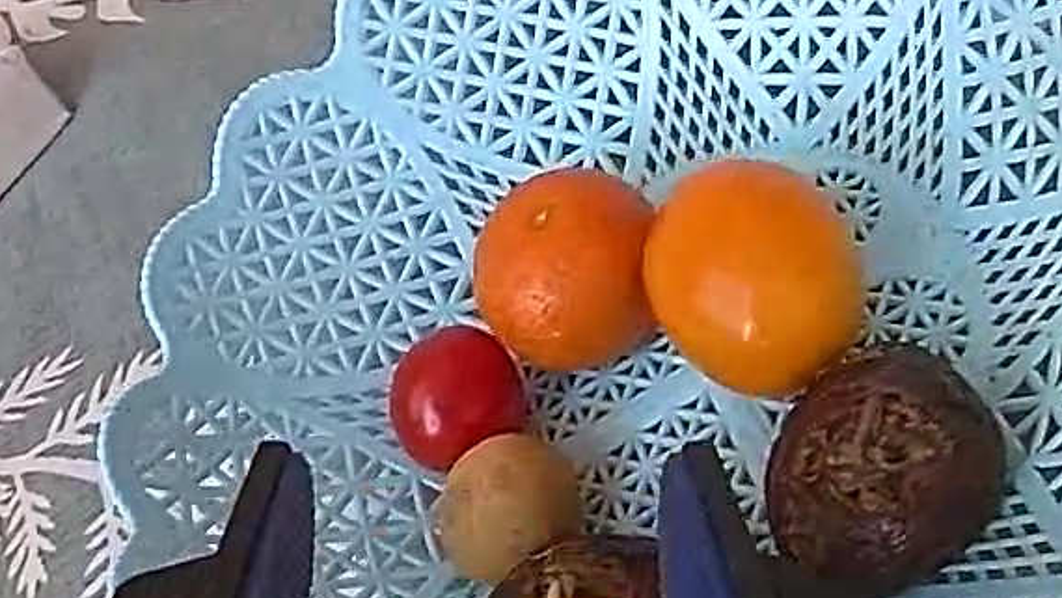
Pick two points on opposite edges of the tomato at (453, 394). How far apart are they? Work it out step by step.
Real size ≈ 2.7 cm
Opposite edges: (392, 424), (513, 365)
Size in the image = √((513 − 392)² + (424 − 365)²) = 135 px
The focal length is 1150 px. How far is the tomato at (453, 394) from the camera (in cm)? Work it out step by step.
Depth = focal length × real size ÷ size in the image = 1150 × 2.7 ÷ 135 = 23.0 cm
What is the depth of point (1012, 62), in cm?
20.0
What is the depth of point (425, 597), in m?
0.209
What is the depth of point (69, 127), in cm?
42.9
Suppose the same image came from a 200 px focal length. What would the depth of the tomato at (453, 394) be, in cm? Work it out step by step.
Depth = focal length × real size ÷ size in the image = 200 × 2.7 ÷ 135 = 4.0 cm
